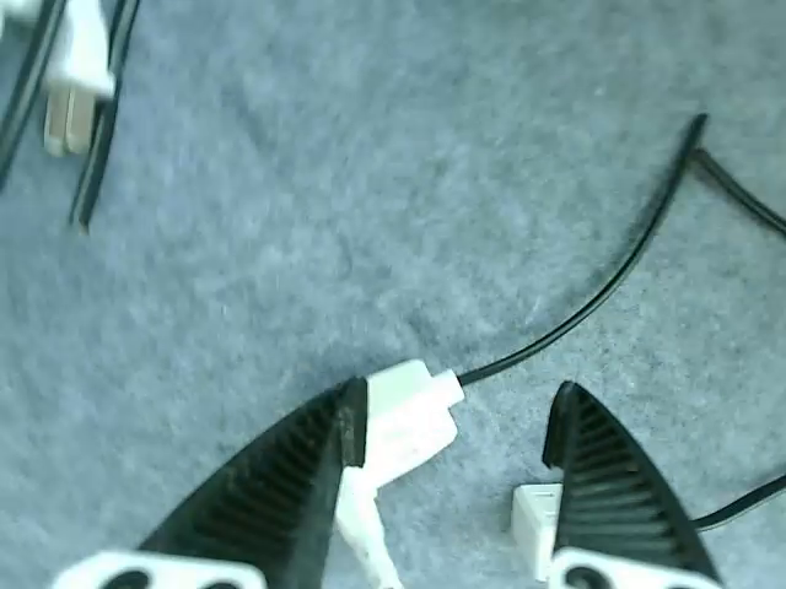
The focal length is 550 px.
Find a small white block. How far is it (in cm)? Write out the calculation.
Location: (534, 528)
Edge pixels: (527, 565), (538, 484)
Apparent size = sqrt((538 - 527)^2 + (565 - 484)^2) = 82 px
Actual size ≈ 2.7 cm
Depth = focal length * actual size / apparent size = 550 * 2.7 / 82 = 18.1 cm
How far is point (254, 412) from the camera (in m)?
0.191
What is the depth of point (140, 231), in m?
0.177
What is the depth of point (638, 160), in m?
0.193
